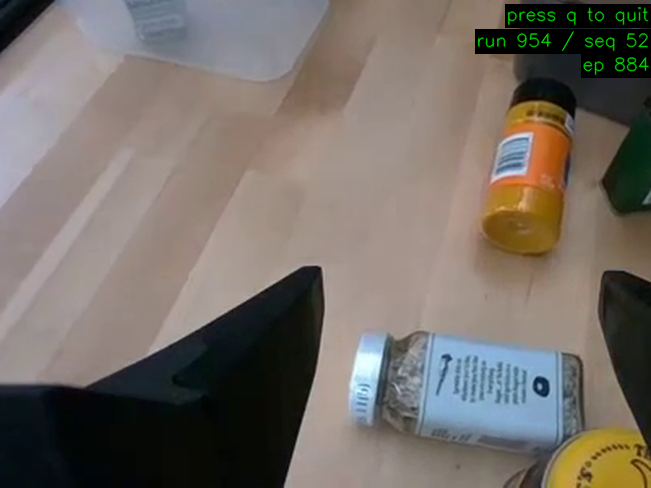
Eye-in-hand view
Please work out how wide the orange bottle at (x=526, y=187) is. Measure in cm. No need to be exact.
4
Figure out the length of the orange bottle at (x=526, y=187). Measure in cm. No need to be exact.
12
